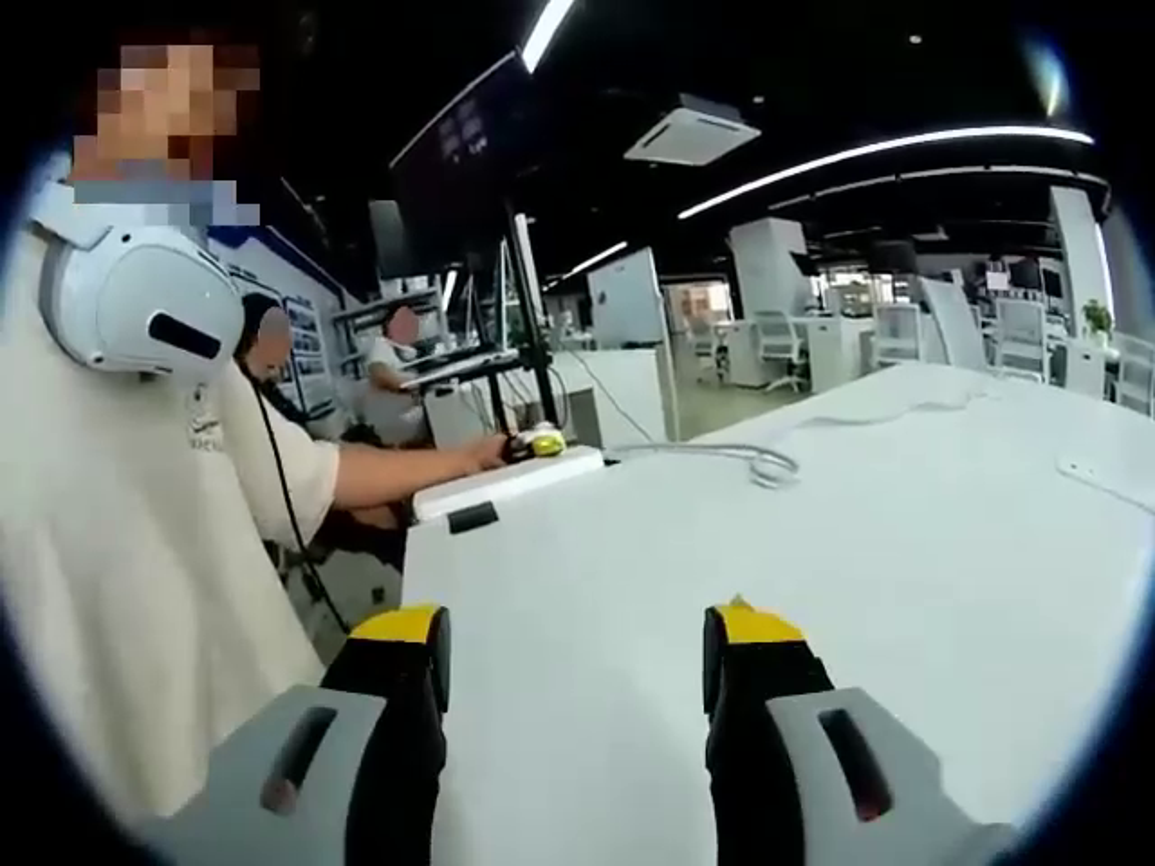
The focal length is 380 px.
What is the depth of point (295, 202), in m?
2.19
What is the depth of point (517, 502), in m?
0.39
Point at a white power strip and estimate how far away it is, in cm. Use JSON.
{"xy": [508, 482], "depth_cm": 41.5}
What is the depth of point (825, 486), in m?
0.29
